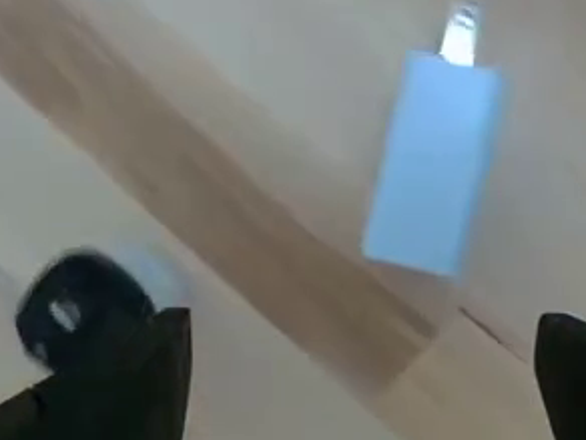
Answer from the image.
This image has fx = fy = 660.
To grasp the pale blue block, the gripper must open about 1 inch.
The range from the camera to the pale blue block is 6 inches.
